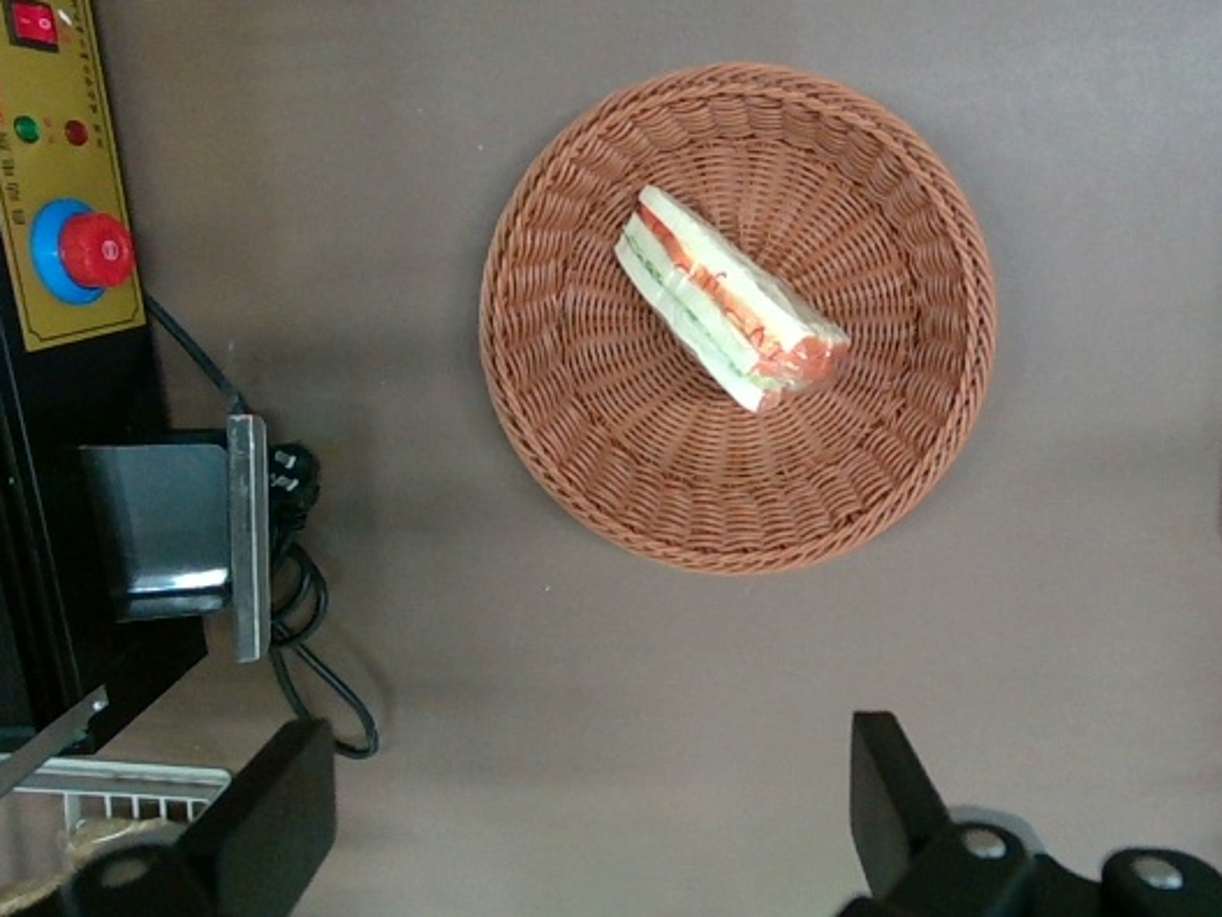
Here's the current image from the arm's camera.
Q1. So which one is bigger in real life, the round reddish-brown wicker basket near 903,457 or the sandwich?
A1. The round reddish-brown wicker basket.

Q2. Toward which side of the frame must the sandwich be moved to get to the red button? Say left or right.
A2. Left.

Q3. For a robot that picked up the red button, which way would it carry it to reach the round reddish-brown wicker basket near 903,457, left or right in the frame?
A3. Right.

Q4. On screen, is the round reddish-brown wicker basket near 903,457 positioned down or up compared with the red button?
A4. Down.

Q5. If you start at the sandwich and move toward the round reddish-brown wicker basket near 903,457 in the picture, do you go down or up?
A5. Down.

